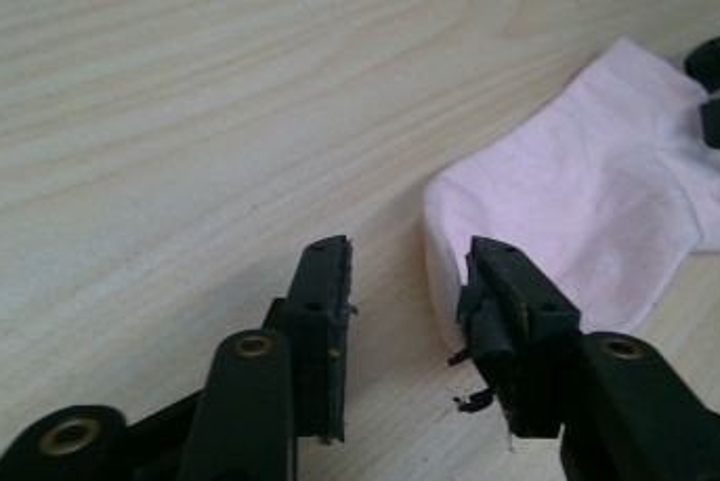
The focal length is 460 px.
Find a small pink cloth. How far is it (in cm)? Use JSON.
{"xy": [603, 190], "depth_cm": 16.9}
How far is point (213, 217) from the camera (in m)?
0.126
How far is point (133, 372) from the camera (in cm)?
10.6
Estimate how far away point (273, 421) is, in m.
0.056
